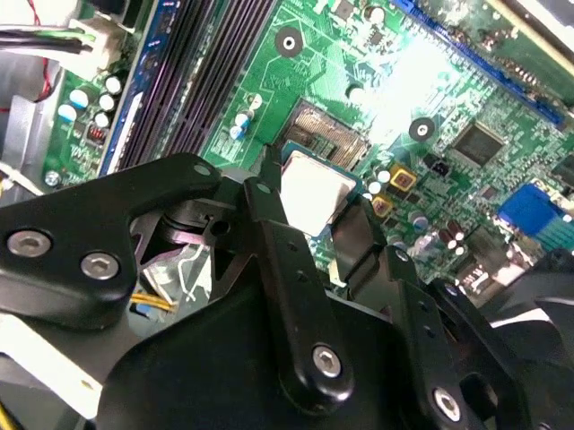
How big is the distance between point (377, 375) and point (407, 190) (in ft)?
0.426

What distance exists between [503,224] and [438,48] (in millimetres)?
105

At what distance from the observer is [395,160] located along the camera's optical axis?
0.589ft

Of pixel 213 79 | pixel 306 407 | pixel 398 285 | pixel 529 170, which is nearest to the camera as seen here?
pixel 306 407

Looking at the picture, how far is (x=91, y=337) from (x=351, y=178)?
0.114 m

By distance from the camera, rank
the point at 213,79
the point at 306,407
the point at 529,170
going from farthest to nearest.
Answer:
the point at 529,170
the point at 213,79
the point at 306,407

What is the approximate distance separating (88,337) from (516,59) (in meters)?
0.137

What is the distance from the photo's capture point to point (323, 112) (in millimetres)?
165

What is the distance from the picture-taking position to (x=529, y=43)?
89 mm

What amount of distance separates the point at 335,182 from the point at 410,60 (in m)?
0.063

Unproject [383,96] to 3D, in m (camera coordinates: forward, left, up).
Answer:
(0.163, -0.045, 0.053)

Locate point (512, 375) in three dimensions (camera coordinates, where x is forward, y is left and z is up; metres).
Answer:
(0.094, -0.060, -0.044)

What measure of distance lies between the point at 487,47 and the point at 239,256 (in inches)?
3.85

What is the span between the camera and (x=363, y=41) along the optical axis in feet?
0.494

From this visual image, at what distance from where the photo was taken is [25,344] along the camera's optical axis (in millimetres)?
62

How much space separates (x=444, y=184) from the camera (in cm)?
18.7

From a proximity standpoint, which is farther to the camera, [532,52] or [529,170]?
[529,170]

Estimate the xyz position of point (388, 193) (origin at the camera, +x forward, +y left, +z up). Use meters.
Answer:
(0.189, -0.055, 0.010)

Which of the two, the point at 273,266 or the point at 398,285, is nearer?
the point at 273,266

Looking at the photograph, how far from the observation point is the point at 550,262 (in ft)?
0.473

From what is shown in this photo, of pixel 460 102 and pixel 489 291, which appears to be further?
pixel 489 291

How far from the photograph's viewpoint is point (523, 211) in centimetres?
18.0

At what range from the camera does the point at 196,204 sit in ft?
0.343
